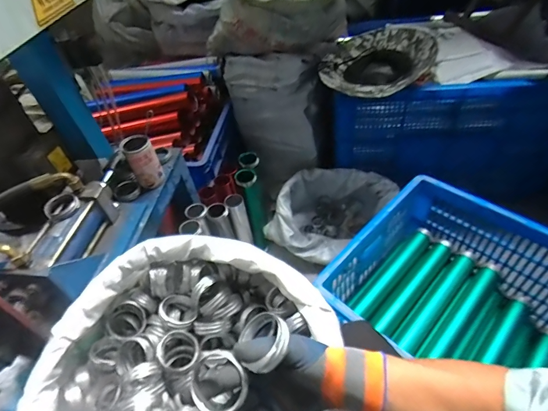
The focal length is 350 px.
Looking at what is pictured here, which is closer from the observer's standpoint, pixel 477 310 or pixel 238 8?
pixel 477 310

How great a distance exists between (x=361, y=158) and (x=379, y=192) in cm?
13.5

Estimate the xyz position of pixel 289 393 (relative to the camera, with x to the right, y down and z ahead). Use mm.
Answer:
(17, 198, 364)

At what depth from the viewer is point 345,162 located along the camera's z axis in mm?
1211

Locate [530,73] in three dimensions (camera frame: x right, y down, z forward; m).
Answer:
(0.559, -0.289, 0.754)

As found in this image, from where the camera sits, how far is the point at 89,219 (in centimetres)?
66.2

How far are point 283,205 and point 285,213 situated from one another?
0.026 m

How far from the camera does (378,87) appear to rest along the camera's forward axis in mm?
939

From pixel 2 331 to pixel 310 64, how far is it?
97.3cm

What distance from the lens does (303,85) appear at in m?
1.081

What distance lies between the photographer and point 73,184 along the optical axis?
2.129 feet

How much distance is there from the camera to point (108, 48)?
4.654 feet

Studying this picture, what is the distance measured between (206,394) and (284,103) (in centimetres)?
95.0

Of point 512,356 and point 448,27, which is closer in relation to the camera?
point 512,356

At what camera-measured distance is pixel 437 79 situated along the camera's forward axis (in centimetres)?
96.4

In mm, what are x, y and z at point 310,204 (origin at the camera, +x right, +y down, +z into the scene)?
(131, -3, 1229)

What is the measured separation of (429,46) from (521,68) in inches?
9.59

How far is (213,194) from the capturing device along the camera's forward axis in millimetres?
986

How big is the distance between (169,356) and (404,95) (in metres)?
0.854

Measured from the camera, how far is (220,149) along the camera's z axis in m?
1.144

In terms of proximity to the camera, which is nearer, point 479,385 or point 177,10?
point 479,385

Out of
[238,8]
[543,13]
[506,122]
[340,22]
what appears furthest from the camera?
[340,22]

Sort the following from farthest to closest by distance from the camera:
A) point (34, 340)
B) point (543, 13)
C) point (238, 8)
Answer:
point (238, 8) > point (543, 13) > point (34, 340)
